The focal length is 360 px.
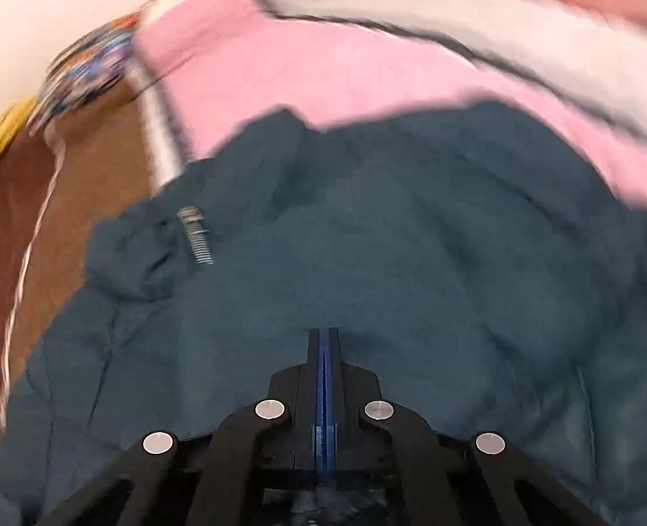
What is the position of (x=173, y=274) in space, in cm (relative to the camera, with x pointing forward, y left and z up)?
(25.0, 11.1, -0.9)

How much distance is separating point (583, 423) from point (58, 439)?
32.7cm

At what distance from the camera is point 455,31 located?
1.345 ft

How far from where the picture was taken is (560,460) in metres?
0.110

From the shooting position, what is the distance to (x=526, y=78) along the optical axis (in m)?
0.305

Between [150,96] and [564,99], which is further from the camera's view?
[150,96]

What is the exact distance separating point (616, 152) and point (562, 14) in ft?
1.226

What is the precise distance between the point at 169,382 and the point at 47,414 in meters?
0.132

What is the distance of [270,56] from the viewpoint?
55.7 centimetres

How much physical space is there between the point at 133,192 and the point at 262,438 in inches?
17.36

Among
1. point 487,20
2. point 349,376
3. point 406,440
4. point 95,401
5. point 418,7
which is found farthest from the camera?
point 418,7

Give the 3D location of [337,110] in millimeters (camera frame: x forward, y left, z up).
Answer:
(365, -16, 165)

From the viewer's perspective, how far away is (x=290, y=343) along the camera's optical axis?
0.166 metres

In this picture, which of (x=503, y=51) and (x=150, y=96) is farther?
(x=150, y=96)

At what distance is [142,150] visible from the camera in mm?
498

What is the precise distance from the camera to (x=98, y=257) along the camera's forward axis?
27.8cm

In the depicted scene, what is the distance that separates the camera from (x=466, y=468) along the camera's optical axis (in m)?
0.063
